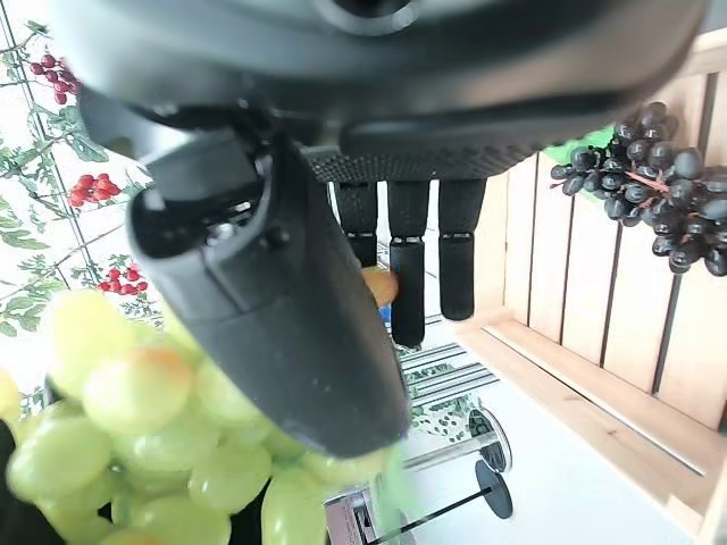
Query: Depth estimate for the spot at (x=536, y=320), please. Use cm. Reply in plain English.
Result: The spot at (x=536, y=320) appears at a camera distance of 50.5 cm.
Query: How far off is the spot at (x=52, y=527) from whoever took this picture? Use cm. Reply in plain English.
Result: Relative to the camera, the spot at (x=52, y=527) sits at a depth of 9.6 cm.
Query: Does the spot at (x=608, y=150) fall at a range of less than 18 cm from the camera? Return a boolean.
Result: false
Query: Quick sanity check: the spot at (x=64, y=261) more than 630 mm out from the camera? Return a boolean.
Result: true
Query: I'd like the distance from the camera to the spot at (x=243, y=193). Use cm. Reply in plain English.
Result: Seen from the camera, the spot at (x=243, y=193) lies at a depth of 5.2 cm.
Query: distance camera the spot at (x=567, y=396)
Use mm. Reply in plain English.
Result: The spot at (x=567, y=396) appears at a camera distance of 384 mm.
